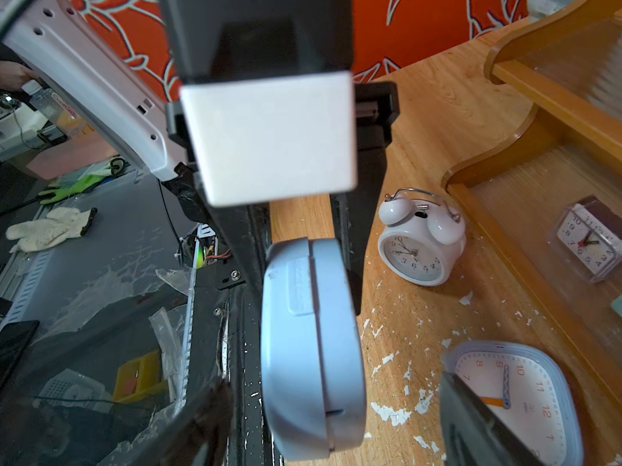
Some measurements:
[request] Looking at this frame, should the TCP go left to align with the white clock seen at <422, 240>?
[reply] nope
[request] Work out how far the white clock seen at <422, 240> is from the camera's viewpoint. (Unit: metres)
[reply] 0.278 m
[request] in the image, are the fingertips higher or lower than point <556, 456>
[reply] higher
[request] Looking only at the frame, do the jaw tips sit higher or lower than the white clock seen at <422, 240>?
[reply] lower
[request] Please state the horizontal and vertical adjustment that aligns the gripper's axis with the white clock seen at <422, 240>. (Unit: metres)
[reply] 0.085 m right; 0.046 m down
